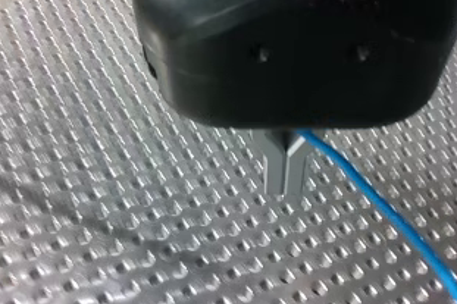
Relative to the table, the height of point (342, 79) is 0.188 m.
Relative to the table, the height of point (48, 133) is 0.000 m.
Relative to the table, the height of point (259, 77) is 0.186 m.
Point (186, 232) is 0.000 m above the table.
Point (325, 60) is 0.192 m above the table.
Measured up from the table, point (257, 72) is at 0.187 m.
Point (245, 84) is 0.184 m above the table.
